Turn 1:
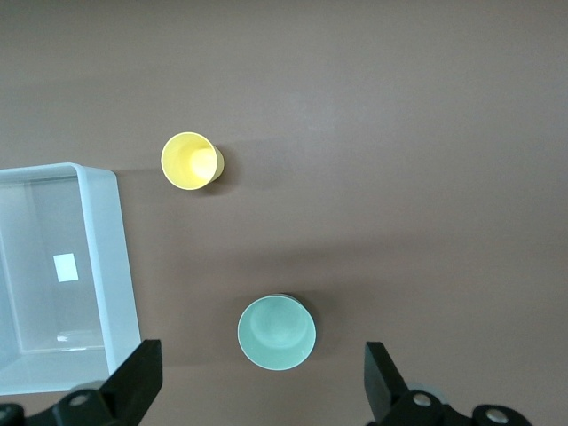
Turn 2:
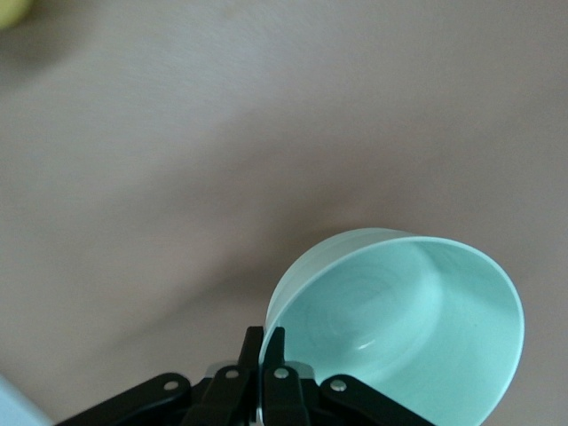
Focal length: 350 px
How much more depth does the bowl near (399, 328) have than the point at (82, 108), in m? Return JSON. {"value_m": 0.029}
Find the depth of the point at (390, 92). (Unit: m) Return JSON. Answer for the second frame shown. {"value_m": 0.195}
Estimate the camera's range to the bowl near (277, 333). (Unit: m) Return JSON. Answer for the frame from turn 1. {"value_m": 0.571}
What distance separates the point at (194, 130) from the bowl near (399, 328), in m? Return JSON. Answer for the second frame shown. {"value_m": 0.169}
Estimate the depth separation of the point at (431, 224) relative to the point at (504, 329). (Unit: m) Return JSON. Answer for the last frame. {"value_m": 0.058}
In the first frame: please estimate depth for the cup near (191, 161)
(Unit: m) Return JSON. {"value_m": 0.535}
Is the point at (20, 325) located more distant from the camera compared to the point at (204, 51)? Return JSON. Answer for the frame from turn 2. {"value": true}
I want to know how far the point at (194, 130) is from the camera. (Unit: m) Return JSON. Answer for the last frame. {"value_m": 0.191}
